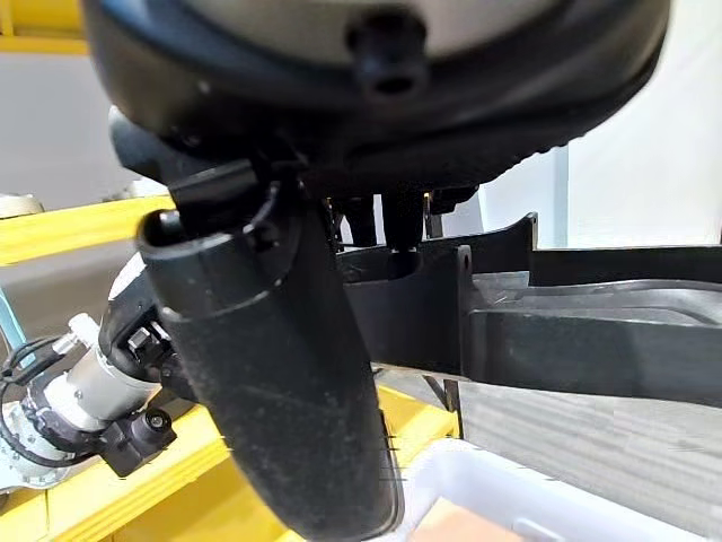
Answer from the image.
What's the distance from my viewpoint to the point at (x=290, y=330), in millimetres? 65
What's the distance from my viewpoint to the point at (x=592, y=369), in millimetres? 89
What's the distance from my viewpoint to the point at (x=108, y=453), in millimetres? 218
What's the distance from my viewpoint to the point at (x=333, y=31), in millimetres? 43
What's the distance from my viewpoint to the point at (x=262, y=437), in millimetres? 75
What's the distance from my viewpoint to the point at (x=474, y=125), in millimetres? 55
For this image, determine the depth of the point at (x=309, y=463). Measure in millimetres. 79
What's the straight distance from the point at (x=262, y=437) over to the point at (x=592, y=369), in millimetres? 84
